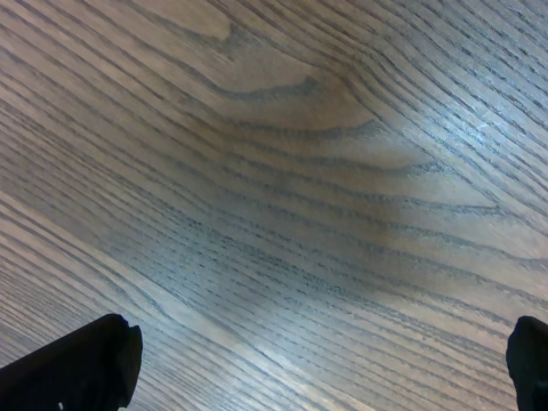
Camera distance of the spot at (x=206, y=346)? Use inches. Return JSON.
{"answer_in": 7.6}
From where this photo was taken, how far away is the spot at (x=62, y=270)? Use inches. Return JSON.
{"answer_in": 7.7}
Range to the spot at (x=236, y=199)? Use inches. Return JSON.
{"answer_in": 6.7}
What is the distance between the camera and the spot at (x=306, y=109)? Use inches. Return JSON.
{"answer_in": 6.0}
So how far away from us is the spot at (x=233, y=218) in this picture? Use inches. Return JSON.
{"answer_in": 6.8}
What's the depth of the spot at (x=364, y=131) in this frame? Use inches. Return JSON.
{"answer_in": 6.0}
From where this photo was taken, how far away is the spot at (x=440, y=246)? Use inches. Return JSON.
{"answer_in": 6.2}
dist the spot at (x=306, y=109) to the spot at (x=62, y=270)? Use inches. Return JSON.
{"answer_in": 5.7}
